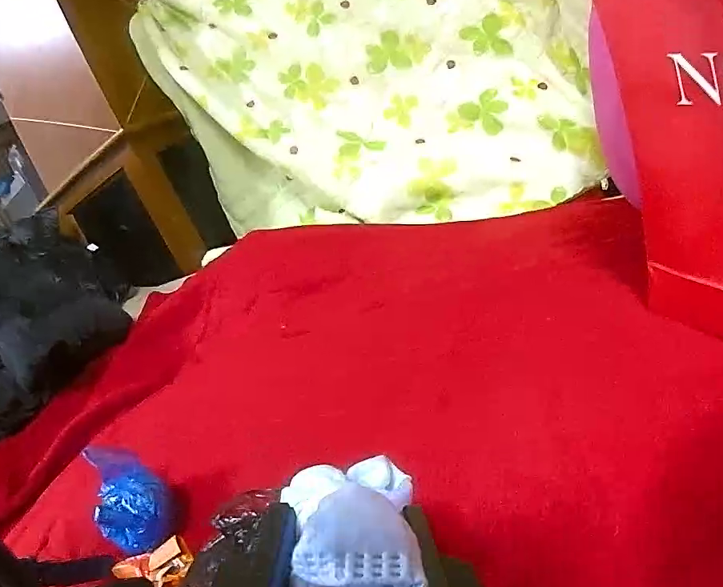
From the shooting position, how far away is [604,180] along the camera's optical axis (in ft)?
2.425

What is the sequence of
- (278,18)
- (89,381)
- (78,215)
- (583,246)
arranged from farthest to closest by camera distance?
(78,215) → (278,18) → (89,381) → (583,246)

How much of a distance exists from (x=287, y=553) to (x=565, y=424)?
24.4 centimetres

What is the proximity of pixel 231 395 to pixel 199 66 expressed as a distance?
85.2cm

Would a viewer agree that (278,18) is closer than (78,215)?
Yes

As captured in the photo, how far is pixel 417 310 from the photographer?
0.524 m

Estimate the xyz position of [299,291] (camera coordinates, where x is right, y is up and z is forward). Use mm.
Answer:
(-90, 4, 712)

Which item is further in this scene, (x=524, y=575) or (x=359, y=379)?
(x=359, y=379)

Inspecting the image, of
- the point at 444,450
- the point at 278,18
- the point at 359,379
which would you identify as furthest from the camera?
the point at 278,18

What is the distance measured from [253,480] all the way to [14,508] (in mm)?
440

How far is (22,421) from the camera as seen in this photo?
65.1 cm

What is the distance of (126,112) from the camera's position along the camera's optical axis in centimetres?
102.3

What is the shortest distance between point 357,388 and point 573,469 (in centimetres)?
22.3

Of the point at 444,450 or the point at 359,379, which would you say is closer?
the point at 444,450

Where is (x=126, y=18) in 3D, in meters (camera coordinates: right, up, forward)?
(-0.603, 0.777, 1.069)

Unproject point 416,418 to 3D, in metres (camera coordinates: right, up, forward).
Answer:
(0.042, -0.093, 0.361)

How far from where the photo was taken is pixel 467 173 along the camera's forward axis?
0.829 meters

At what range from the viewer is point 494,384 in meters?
0.355

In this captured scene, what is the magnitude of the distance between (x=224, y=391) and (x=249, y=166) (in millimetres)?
726

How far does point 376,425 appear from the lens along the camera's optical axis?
0.372 m

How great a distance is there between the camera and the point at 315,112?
983 millimetres

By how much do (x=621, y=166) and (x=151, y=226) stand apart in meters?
1.002

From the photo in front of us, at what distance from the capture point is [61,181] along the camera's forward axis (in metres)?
1.129
